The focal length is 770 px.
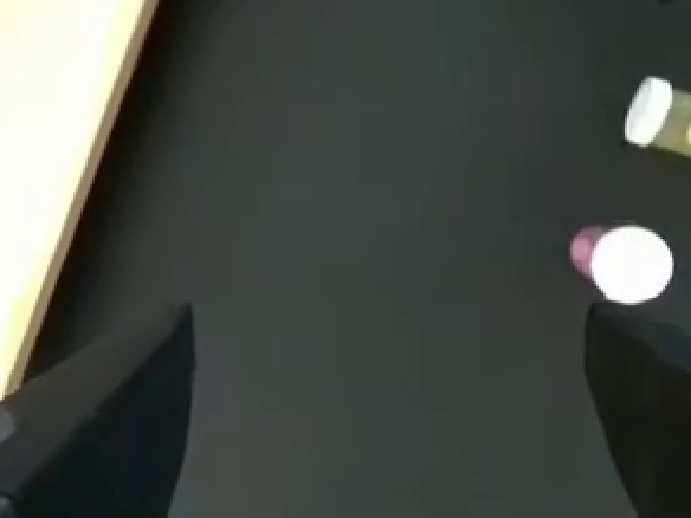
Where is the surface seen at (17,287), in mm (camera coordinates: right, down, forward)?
(-137, 12, 318)

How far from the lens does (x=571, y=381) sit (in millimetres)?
340

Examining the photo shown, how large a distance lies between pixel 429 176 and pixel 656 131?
3.75 inches

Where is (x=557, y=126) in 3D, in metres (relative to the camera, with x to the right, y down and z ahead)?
(0.091, -0.057, 0.330)

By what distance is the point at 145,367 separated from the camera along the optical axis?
83 mm

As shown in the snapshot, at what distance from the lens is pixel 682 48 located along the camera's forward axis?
12.62 inches

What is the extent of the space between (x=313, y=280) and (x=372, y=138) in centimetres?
6.9

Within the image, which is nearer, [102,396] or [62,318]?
[102,396]

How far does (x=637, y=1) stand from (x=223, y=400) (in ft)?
0.833

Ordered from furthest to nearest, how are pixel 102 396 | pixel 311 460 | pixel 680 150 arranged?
1. pixel 311 460
2. pixel 680 150
3. pixel 102 396

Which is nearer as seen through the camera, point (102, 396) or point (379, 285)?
point (102, 396)

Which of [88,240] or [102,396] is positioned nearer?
[102,396]

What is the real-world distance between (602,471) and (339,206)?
162 mm

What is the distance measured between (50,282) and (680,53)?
0.928 ft

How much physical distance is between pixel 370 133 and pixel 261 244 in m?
0.070

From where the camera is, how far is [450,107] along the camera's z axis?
334 millimetres

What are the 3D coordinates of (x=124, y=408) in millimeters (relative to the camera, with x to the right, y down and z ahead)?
(-22, 15, 77)

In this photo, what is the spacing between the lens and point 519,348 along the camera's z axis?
13.43 inches

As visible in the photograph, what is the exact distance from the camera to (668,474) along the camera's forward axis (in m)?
0.088

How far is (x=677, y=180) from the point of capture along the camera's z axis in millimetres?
327

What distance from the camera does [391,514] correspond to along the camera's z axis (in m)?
0.355

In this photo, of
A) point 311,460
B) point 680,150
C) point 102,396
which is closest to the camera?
point 102,396

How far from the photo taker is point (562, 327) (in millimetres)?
338
